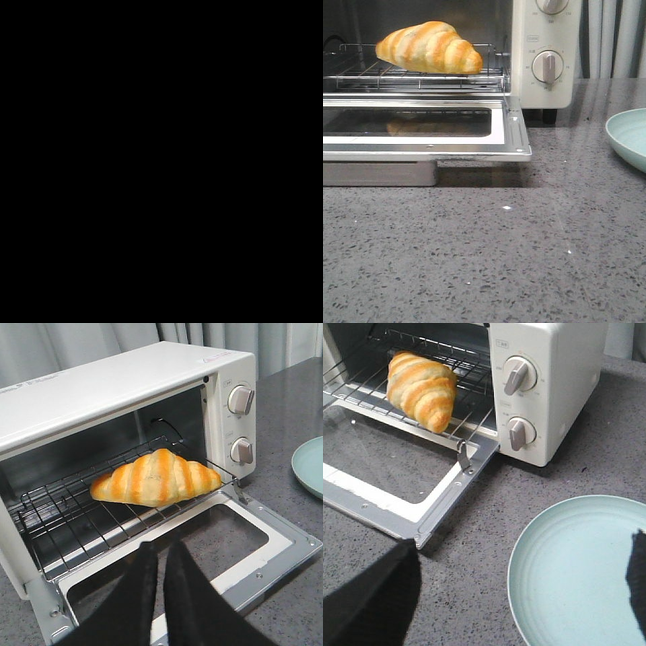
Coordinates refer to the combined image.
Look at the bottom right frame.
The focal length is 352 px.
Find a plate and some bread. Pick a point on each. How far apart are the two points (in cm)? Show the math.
Plate: at (582, 574), depth: about 35.9 cm
Bread: at (422, 388), depth: about 39.6 cm
Gap across the image: about 26.2 cm
Depth gap = 39.6 - 35.9 = 3.7 cm
Distance = sqrt(gap across the image^2 + depth gap^2) = sqrt(26.2^2 + 3.7^2) = 26.5 cm
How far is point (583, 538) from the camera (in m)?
0.387
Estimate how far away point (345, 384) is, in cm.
52.3
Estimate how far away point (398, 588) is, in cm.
9.2
